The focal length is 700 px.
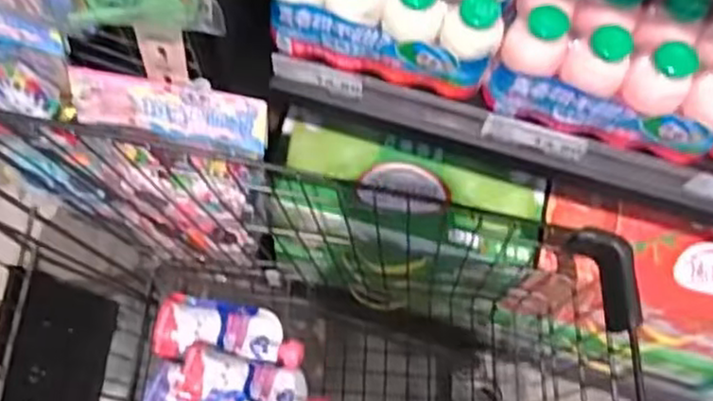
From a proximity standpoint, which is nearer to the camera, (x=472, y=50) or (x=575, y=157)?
(x=472, y=50)

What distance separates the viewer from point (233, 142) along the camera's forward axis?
641mm

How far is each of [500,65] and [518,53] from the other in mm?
23

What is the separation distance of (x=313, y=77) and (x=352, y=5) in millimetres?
93

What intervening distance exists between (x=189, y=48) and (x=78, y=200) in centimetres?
25.2

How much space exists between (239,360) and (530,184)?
1.384ft

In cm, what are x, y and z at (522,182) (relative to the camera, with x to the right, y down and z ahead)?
(20.9, -2.4, 89.2)

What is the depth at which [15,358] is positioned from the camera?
2.089ft

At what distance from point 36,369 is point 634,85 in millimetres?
602

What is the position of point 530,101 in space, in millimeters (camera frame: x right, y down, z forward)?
(157, -90, 636)

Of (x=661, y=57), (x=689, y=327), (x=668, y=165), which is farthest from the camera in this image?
(x=689, y=327)

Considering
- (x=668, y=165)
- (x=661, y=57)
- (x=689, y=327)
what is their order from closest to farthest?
(x=661, y=57) < (x=668, y=165) < (x=689, y=327)

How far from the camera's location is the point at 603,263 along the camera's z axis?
652 millimetres

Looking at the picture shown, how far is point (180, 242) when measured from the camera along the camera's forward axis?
0.858 meters

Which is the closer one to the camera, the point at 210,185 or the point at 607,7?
the point at 607,7

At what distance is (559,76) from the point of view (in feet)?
2.005

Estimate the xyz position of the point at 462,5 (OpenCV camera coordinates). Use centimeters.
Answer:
(8.9, -16.4, 58.3)

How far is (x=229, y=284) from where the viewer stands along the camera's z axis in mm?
914

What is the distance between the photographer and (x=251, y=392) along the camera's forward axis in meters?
0.814

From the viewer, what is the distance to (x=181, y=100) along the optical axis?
61.3 cm

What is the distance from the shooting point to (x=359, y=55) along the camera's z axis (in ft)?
2.128

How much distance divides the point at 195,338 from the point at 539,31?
53.2cm

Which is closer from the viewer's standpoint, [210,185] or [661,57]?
[661,57]
